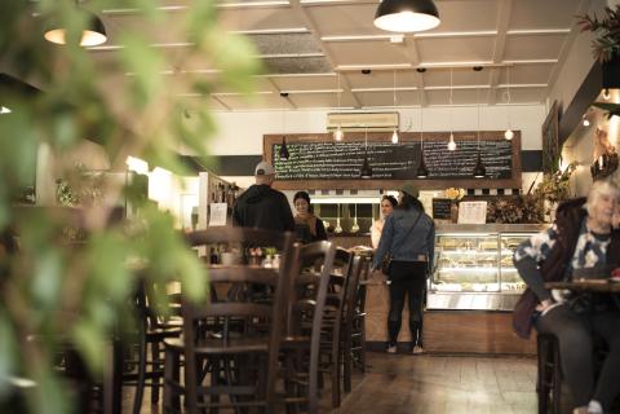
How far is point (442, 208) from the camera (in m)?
9.203
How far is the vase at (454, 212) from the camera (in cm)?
901.6
